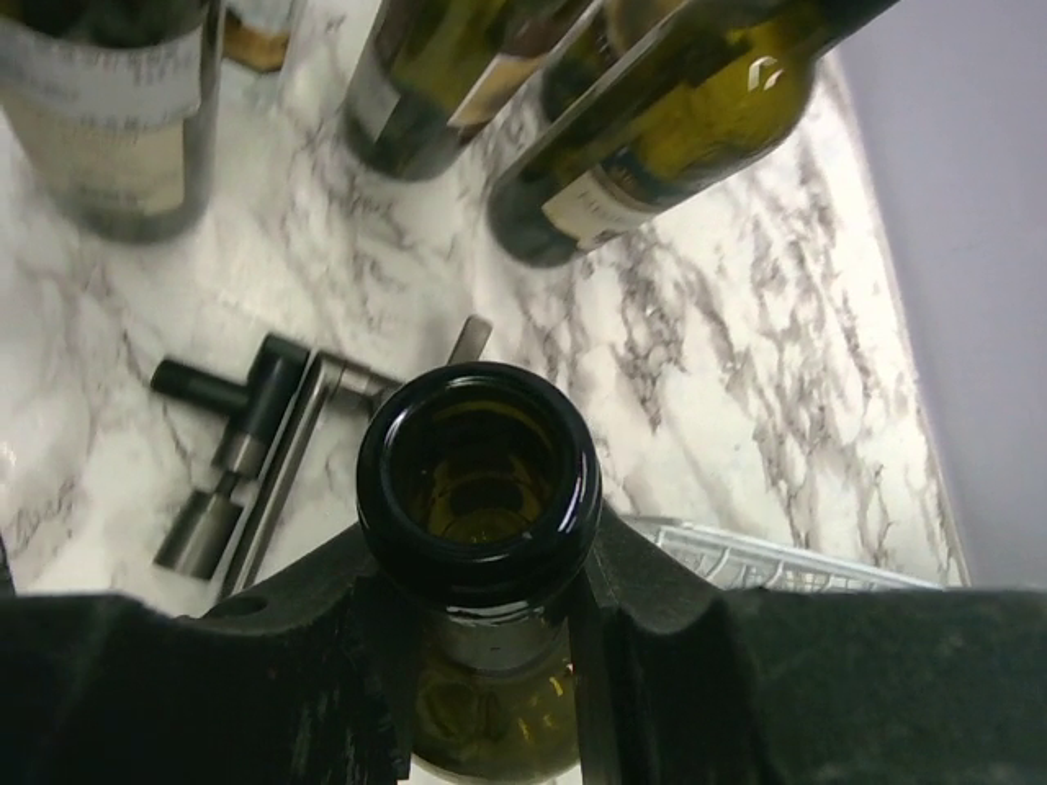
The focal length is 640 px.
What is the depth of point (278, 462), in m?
0.323
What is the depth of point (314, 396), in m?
0.333
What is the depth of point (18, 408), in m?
0.297
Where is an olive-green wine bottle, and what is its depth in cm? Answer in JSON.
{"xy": [710, 90], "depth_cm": 25.9}
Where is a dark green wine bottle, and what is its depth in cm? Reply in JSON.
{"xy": [442, 64], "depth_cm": 28.2}
